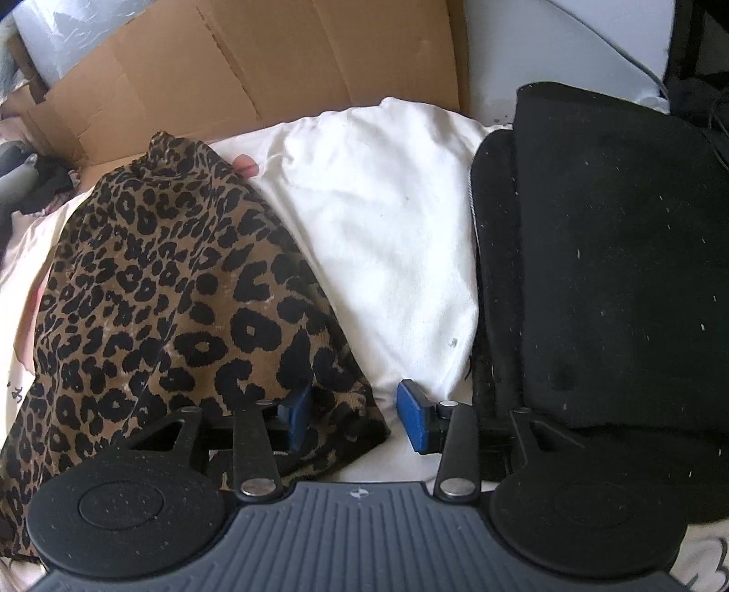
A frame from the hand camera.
From where this photo was taken, how far away is the surface at 111,140? (Unit: cm) Number only.

42.8

What's the camera's distance to the surface at 140,217? (Unit: cm) Number only.

25.0

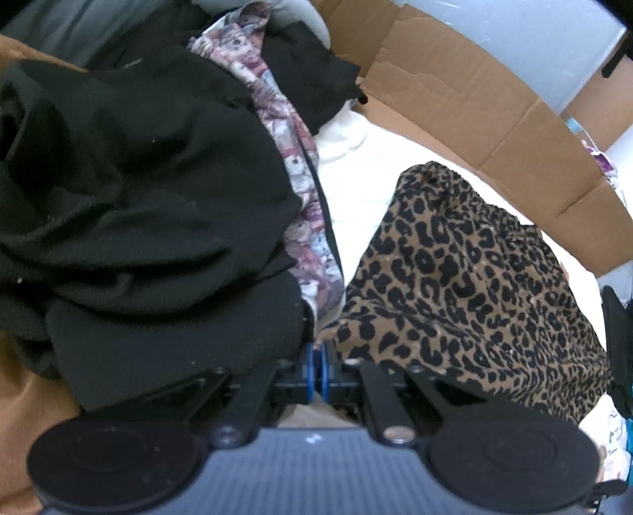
From where this photo was taken, how far away is the surface at 392,80? (Unit: cm) Number only.

43.1

What's the camera's distance to the surface at 388,42? (Unit: cm) Number only.

37.6

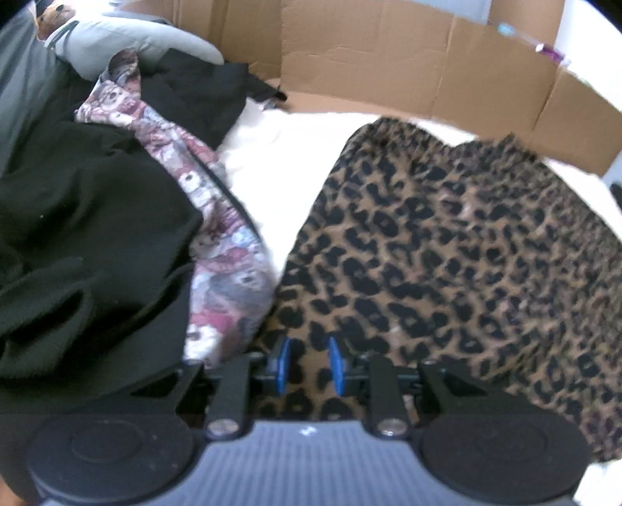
From where this photo was taken, how far away is the surface at 512,59? (Unit: cm) Number only.

29.1

What's the camera's distance to the surface at 389,396? (Unit: cm) Number only.

7.2

